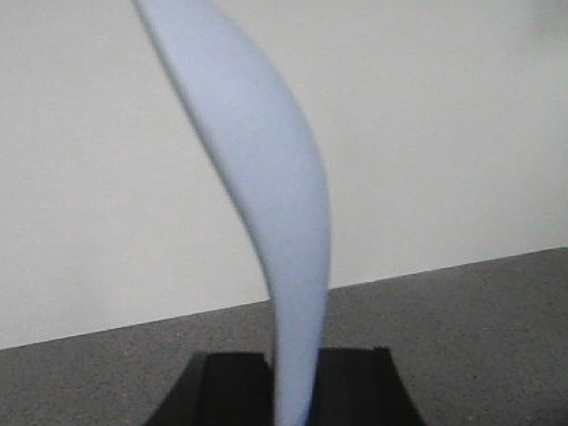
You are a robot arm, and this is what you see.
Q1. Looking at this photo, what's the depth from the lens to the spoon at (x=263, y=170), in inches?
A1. 3.6 in

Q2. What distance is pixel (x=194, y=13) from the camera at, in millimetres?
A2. 95 mm

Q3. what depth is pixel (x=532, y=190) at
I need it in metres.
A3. 0.815 m

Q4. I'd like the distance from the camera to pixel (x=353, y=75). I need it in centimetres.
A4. 68.7 cm

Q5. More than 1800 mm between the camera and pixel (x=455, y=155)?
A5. no

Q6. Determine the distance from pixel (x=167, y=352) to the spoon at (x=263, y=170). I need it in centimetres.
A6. 57.7 cm

